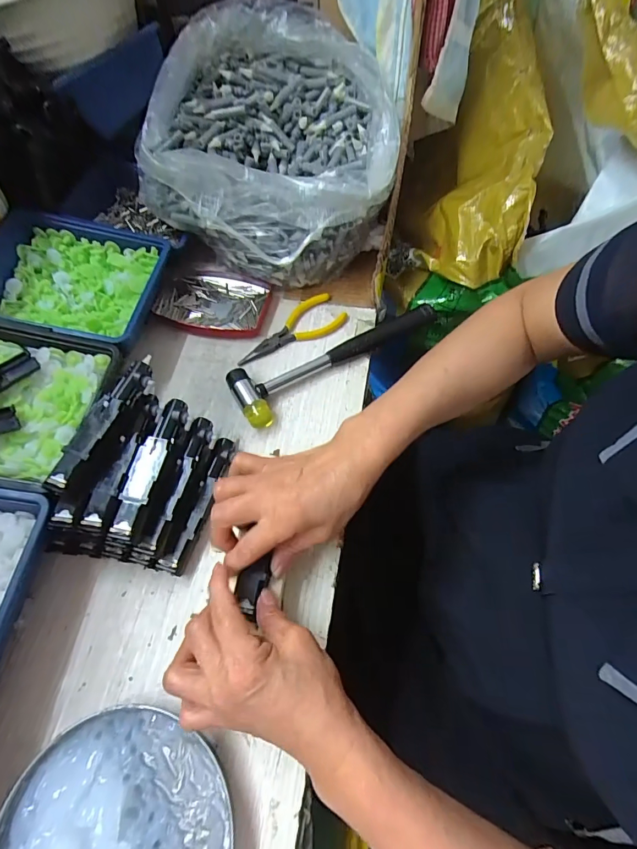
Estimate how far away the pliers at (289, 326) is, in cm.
44.2
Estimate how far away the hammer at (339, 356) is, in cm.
42.4
